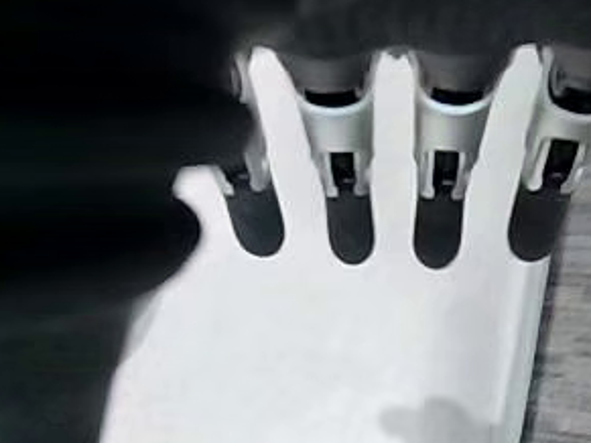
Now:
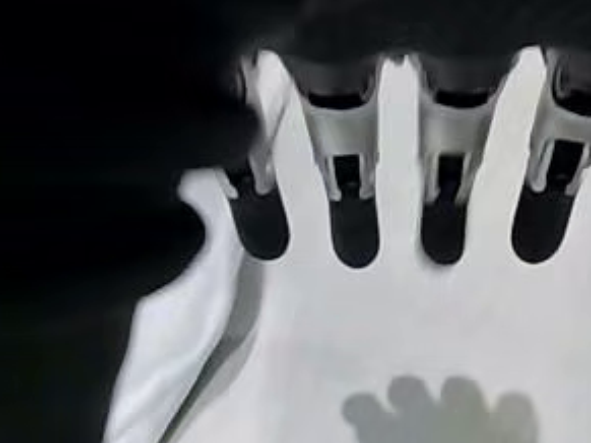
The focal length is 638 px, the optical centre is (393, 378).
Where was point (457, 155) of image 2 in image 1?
on the gripper
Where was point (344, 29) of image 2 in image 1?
on the gripper
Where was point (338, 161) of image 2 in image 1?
on the gripper
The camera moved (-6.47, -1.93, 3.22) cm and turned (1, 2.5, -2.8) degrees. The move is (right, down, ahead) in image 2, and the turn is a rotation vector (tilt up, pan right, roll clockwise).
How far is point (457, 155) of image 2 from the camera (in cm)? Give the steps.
Same point in image 1: it moves with the camera, so can't triangulate
Depth by eye ≈ 14.8 cm
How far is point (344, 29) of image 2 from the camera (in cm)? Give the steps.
Same point in image 1: it moves with the camera, so can't triangulate
Depth by eye ≈ 7.2 cm
